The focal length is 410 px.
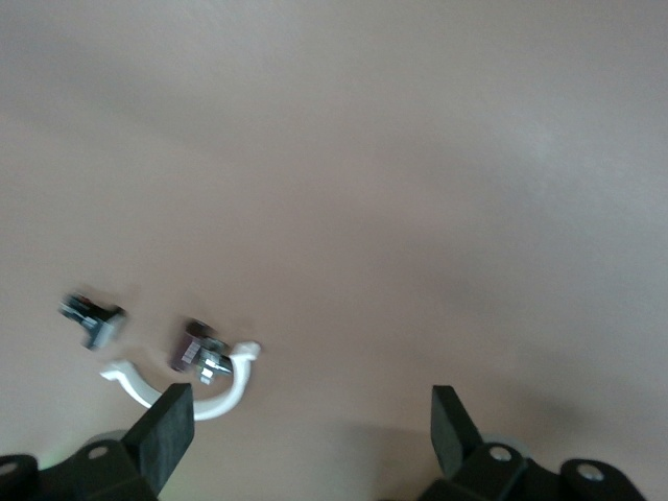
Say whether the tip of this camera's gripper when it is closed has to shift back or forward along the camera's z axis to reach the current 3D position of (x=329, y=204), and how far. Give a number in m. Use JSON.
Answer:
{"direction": "forward", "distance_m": 0.257}

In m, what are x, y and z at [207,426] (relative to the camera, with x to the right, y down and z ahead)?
(-0.180, 0.237, 0.556)

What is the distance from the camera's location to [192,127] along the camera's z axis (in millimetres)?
395

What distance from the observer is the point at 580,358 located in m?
0.490

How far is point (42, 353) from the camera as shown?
51.5cm

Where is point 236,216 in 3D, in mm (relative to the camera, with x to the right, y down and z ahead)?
(-107, -41, 431)

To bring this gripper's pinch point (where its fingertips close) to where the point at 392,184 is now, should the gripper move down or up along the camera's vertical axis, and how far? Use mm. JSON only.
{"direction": "up", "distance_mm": 134}

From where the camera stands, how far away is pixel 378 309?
471mm

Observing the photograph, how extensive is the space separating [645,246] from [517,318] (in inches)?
5.96

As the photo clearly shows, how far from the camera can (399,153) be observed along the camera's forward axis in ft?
1.305

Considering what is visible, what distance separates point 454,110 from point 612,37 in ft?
0.469

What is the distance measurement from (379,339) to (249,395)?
0.189 m

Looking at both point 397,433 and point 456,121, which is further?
point 397,433

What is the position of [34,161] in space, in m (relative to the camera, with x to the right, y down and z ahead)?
(-0.312, -0.097, 0.413)

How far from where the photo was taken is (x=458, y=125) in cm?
38.5

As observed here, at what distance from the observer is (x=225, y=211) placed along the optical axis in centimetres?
42.9

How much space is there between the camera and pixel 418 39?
0.356 meters

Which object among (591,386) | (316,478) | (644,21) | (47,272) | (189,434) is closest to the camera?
(189,434)

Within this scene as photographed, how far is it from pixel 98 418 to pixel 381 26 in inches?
23.68

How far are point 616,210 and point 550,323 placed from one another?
0.470 feet

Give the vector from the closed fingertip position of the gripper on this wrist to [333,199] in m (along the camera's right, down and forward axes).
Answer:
(0.006, -0.119, 0.255)

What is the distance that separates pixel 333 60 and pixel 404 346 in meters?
0.325

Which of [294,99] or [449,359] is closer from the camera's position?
[294,99]

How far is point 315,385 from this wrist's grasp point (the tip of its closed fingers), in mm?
371

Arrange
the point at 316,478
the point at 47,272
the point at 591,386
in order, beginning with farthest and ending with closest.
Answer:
the point at 316,478
the point at 591,386
the point at 47,272

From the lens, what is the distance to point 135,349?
1.665 feet
